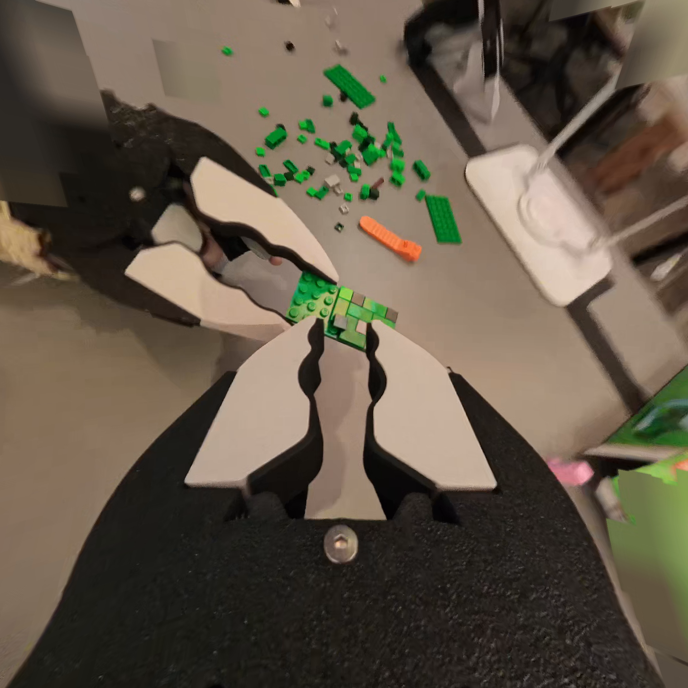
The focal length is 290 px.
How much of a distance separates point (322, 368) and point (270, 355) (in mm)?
151

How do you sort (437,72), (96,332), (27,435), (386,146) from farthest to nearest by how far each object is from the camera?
(437,72)
(386,146)
(96,332)
(27,435)

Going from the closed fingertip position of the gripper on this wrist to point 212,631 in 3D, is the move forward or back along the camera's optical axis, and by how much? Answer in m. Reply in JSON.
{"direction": "back", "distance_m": 0.103}

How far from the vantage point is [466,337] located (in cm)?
30.9

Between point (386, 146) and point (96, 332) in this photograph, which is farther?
point (386, 146)

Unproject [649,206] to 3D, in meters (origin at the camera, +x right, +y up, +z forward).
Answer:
(2.217, 0.996, 2.093)

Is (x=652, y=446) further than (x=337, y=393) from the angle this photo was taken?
Yes

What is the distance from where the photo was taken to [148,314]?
22.1cm

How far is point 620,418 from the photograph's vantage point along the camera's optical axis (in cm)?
34.4

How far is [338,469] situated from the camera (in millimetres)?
230

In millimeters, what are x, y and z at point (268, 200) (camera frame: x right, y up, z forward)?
(-40, 77, 155)

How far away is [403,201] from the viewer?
0.339 m

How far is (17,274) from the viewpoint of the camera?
0.666ft

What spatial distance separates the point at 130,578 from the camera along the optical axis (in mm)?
48

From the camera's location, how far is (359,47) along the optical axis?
39.7 centimetres

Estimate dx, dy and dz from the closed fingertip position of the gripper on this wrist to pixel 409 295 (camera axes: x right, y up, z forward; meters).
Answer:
(0.069, 0.041, 0.159)

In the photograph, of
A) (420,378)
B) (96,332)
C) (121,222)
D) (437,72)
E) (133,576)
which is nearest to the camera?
(133,576)

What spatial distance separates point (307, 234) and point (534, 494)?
0.151 metres

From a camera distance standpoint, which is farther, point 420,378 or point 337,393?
point 337,393

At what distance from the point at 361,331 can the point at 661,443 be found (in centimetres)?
32.7

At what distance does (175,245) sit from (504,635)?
173mm

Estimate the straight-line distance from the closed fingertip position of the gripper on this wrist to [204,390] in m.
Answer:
0.136

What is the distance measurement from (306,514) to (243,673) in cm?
19.7

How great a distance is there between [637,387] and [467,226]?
0.984 ft

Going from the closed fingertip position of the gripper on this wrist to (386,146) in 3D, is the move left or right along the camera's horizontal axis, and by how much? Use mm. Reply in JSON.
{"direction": "right", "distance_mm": 52}

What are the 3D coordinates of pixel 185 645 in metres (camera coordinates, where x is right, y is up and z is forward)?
(-0.021, -0.041, 0.039)

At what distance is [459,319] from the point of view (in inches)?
12.37
